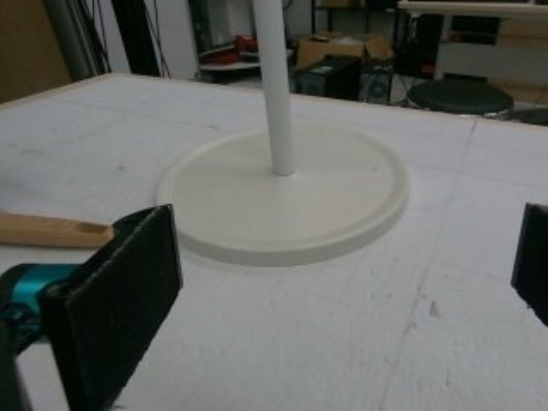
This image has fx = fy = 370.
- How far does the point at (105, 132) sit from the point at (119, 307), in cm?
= 43.2
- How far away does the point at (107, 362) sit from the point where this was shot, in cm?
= 6.5
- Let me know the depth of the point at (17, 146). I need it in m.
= 0.437
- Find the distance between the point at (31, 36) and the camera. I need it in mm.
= 1648
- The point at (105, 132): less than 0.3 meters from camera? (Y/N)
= N
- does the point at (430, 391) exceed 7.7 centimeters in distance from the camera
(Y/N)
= Y
